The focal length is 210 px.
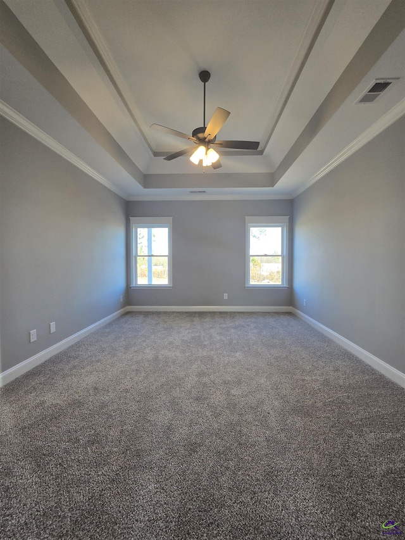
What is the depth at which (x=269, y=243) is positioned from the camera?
16.4ft

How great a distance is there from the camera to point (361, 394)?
1.91m

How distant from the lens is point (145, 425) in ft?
5.03

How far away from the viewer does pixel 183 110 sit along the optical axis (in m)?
2.85

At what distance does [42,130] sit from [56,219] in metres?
0.98

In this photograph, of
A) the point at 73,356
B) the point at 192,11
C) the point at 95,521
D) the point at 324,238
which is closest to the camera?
the point at 95,521

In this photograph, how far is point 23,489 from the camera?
1.10 metres

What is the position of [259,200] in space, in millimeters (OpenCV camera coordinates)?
(1303, -1602, 4910)

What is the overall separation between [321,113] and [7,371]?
14.0ft

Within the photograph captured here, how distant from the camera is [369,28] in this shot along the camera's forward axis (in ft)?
5.31

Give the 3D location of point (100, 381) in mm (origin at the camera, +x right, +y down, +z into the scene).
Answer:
(-1009, 1106, 2119)

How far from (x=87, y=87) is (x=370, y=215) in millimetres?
3436

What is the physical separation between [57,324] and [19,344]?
530 millimetres

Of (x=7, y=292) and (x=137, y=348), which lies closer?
(x=7, y=292)

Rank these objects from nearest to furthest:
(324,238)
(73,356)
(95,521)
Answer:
(95,521) → (73,356) → (324,238)

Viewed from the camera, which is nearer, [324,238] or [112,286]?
[324,238]

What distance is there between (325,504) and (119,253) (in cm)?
454

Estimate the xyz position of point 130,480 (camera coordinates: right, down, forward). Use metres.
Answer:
(-0.38, 1.12, 1.14)

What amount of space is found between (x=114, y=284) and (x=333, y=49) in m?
4.45

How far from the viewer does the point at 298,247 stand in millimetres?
4559

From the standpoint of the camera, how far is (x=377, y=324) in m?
2.38

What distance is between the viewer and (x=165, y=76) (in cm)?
232

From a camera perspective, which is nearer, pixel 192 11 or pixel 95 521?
pixel 95 521
